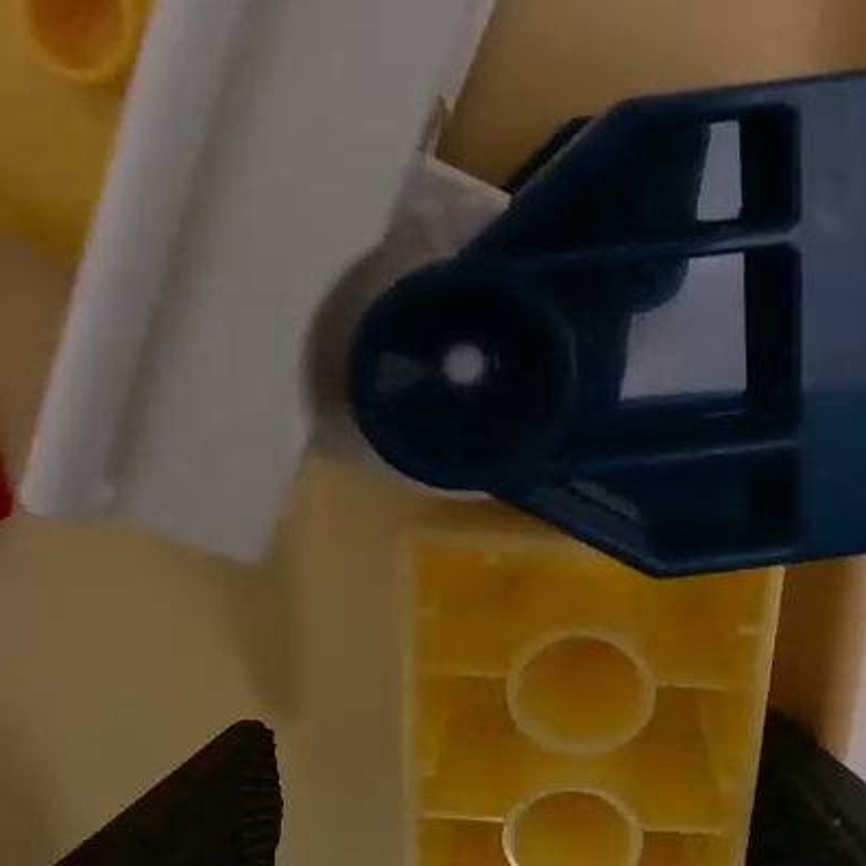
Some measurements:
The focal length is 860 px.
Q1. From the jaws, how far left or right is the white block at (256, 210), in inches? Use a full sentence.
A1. The lateral shift required before the jaws line up with the white block at (256, 210) is 0.6 in left.

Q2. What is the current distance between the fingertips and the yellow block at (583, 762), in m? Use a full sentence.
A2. Distance from the claw tips to the yellow block at (583, 762) is estimated at 0.018 m.

